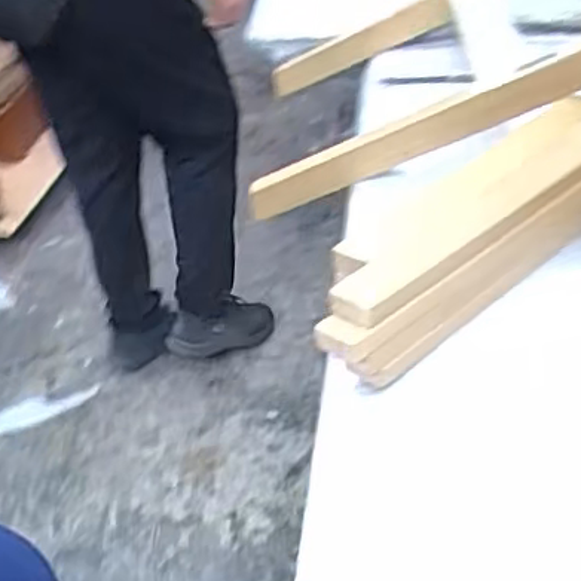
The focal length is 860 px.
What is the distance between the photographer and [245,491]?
1751 mm

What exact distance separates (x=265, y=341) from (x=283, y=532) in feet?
2.017

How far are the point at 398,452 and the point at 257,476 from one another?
95.3 centimetres

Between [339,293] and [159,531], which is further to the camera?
[159,531]

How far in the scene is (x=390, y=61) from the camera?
170.6 centimetres

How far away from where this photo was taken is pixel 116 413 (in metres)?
1.982

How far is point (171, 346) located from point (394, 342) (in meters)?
1.282

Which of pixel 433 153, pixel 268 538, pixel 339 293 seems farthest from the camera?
pixel 268 538

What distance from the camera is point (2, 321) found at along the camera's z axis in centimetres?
240.9

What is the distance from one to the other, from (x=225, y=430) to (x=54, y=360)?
1.954 feet

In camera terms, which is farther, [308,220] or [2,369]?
[308,220]

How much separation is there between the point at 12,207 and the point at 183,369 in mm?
1018

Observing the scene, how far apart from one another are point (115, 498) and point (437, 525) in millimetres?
1043

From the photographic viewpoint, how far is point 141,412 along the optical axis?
1.960m

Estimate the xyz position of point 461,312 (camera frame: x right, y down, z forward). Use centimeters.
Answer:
(17.8, 2.3, 88.3)

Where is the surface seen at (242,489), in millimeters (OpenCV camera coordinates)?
(-97, 409, 1759)

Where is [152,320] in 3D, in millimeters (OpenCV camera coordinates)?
(-332, 72, 2093)

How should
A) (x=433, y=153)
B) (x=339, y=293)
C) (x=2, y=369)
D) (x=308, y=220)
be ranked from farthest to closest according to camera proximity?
1. (x=308, y=220)
2. (x=2, y=369)
3. (x=433, y=153)
4. (x=339, y=293)

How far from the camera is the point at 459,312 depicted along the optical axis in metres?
0.882

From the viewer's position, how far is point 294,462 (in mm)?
1782

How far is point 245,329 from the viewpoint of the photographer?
6.870ft

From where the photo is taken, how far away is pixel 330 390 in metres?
0.846
